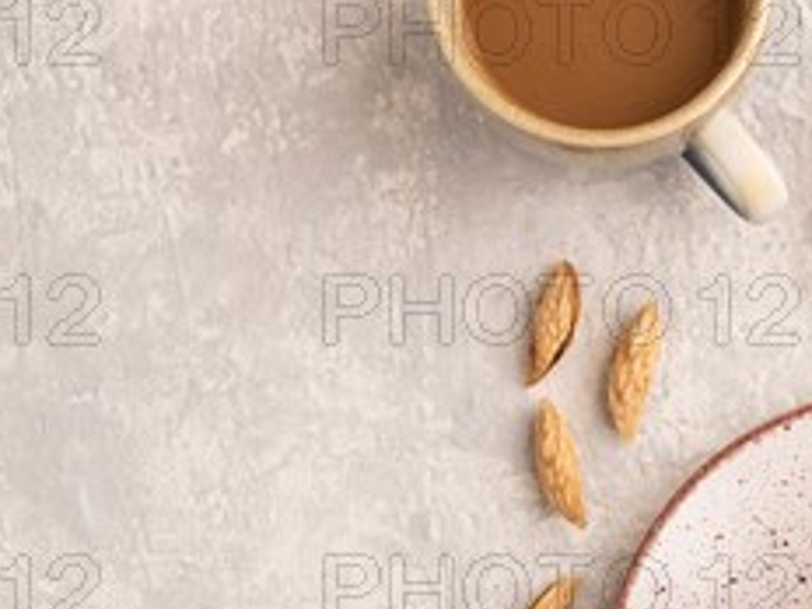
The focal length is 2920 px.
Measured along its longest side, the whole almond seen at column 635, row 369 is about 36 mm.
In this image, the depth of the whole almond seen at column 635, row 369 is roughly 777 mm.
